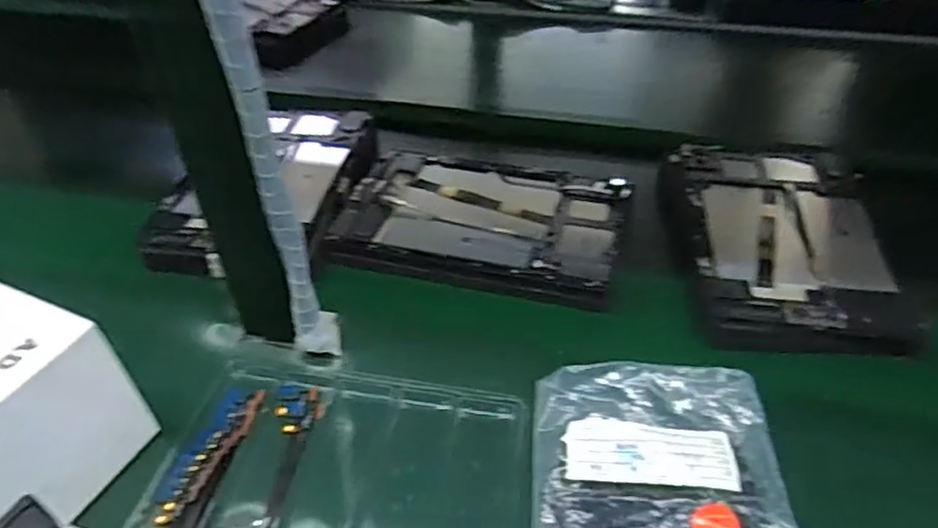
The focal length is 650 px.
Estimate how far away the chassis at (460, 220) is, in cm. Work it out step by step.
Opposite edges: (348, 197), (620, 246)
Physical size: about 24.3 cm
Size in the image = sqrt((620 - 348)^2 + (246 - 197)^2) = 276 px
Depth = focal length * physical size / size in the image = 650 * 24.3 / 276 = 57.2 cm
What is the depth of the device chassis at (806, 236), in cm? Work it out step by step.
Opposite edges: (668, 156), (917, 351)
Physical size: about 26.1 cm
Size in the image = sqrt((917 - 668)^2 + (351 - 156)^2) = 316 px
Depth = focal length * physical size / size in the image = 650 * 26.1 / 316 = 53.7 cm
